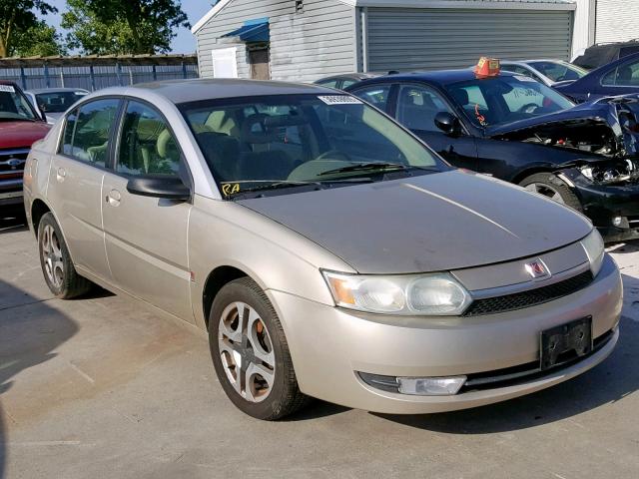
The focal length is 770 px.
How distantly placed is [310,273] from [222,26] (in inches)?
882

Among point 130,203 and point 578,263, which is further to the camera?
point 130,203

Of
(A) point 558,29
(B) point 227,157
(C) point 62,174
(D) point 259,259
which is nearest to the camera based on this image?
(D) point 259,259

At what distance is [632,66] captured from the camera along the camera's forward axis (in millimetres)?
9906

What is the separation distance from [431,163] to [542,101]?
3.27 m

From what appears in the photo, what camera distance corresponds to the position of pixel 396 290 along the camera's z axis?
3.18m

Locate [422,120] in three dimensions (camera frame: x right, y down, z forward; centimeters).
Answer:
(99, -114, 740)

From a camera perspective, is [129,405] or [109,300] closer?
[129,405]

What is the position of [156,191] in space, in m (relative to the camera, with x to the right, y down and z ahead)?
(-0.85, -0.25, 4.02)

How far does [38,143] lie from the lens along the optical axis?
6297 mm

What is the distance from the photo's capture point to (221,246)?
375cm

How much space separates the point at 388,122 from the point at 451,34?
16.9m

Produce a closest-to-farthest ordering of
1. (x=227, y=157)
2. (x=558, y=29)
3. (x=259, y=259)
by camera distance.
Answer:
(x=259, y=259) → (x=227, y=157) → (x=558, y=29)

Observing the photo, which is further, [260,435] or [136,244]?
[136,244]

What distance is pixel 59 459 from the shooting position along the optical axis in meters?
3.47

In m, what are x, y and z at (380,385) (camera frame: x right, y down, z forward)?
(0.26, 0.61, 3.22)

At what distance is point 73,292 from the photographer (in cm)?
577

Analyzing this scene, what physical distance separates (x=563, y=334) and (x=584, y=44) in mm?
21489

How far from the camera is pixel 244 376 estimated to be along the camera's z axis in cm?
373

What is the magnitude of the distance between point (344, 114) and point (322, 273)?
6.11 feet

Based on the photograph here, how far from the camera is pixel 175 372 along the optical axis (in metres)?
4.39

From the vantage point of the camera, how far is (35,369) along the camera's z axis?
4.58 metres

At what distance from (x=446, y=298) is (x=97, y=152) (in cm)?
294
